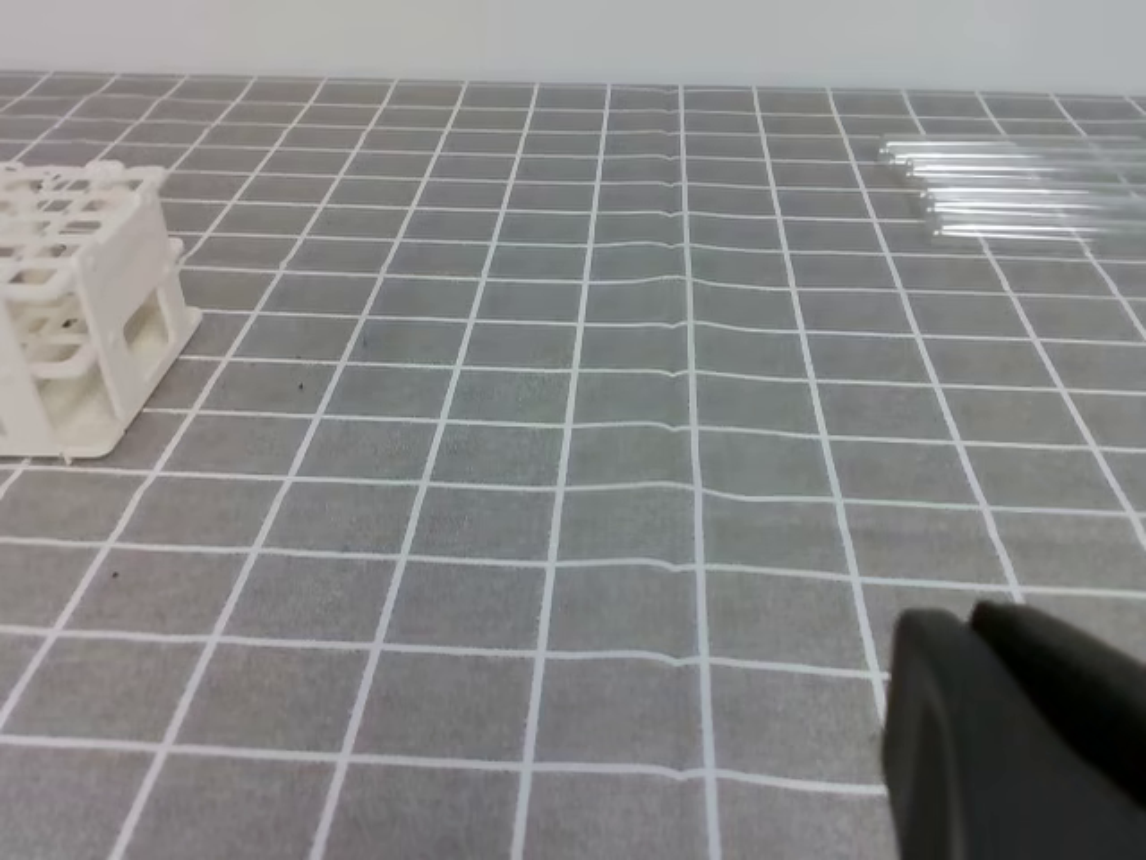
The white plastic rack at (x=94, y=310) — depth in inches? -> 14.5
